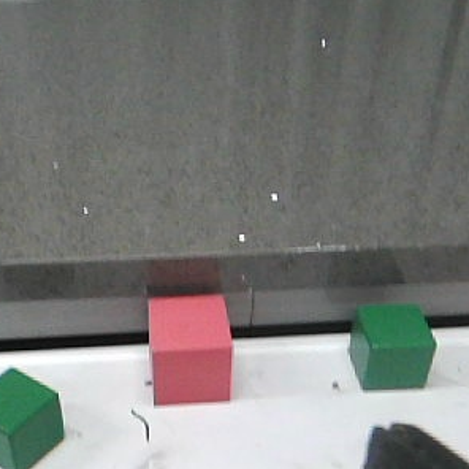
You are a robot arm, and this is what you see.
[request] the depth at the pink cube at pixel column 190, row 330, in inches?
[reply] 22.4 in
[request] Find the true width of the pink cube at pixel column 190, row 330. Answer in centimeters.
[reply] 5.8 cm
